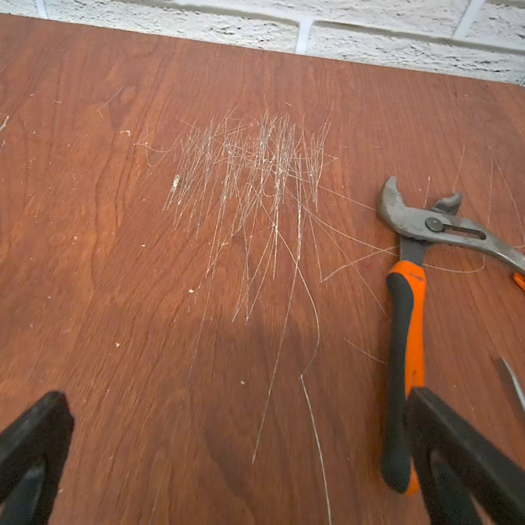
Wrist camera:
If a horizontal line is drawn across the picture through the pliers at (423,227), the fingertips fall below it.
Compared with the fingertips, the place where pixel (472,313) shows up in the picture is higher.
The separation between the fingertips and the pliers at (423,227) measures 17.4 cm.
